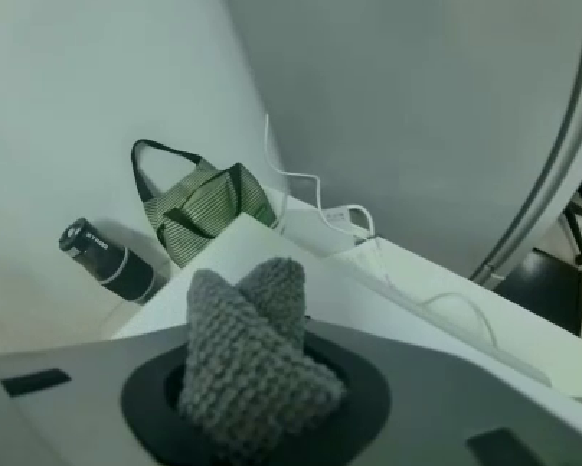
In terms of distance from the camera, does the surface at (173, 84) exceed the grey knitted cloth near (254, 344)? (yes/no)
yes

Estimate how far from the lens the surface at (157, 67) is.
It's about 289mm away.

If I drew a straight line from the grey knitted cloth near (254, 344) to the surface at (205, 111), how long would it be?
I'd say 477mm.

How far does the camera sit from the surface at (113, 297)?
Its depth is about 418mm.

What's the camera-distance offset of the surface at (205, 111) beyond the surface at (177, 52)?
Looks like 100mm.

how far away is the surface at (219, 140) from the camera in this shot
Its depth is about 454mm.

